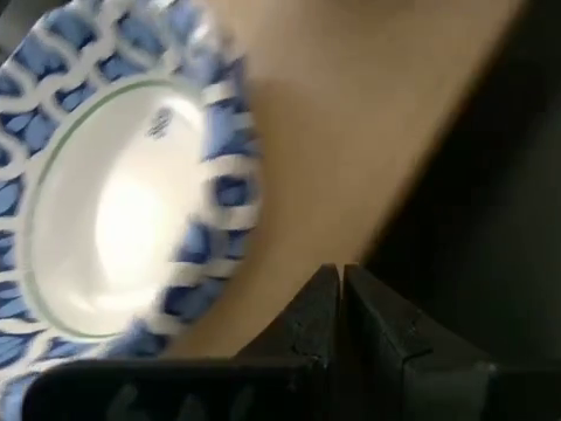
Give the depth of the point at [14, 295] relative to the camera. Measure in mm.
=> Maybe 200 millimeters.
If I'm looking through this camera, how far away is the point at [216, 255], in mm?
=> Looks like 122 millimeters.
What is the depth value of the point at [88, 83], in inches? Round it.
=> It's roughly 8 inches from the lens.
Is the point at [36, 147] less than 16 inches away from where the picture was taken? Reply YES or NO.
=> YES
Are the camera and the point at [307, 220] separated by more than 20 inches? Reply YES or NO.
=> NO
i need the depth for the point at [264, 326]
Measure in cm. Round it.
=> 16 centimeters, roughly.
